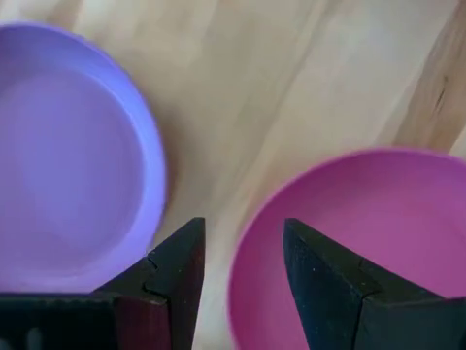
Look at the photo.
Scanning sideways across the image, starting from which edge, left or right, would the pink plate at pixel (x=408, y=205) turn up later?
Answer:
left
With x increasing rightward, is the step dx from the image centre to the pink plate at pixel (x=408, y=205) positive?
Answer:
yes
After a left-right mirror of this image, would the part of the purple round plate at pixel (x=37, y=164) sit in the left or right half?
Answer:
right
